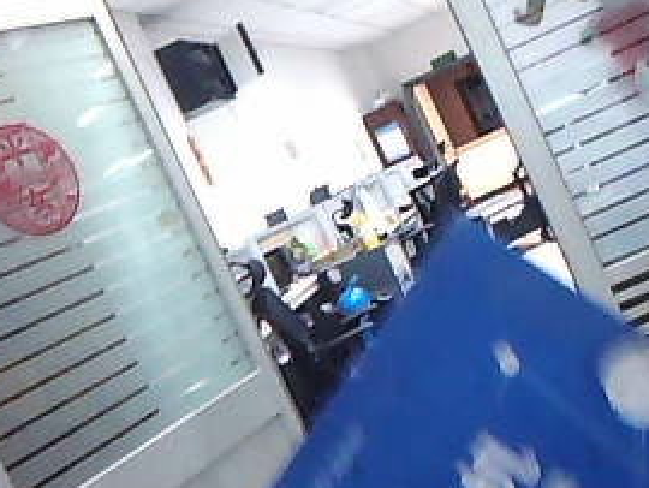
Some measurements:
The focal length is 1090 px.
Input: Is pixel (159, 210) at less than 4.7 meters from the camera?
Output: yes
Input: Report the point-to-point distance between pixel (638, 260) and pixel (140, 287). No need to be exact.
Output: I get 1.2 meters.
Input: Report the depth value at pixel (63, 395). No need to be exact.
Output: Somewhere near 2.6 meters.
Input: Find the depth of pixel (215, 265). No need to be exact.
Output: Its depth is about 3.0 meters.
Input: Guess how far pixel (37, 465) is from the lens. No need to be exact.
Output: Roughly 2.5 meters from the viewpoint.
